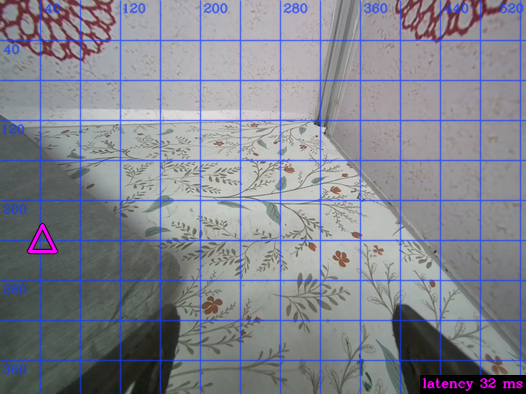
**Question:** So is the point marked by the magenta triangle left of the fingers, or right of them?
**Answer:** left

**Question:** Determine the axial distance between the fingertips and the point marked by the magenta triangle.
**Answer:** 7 cm

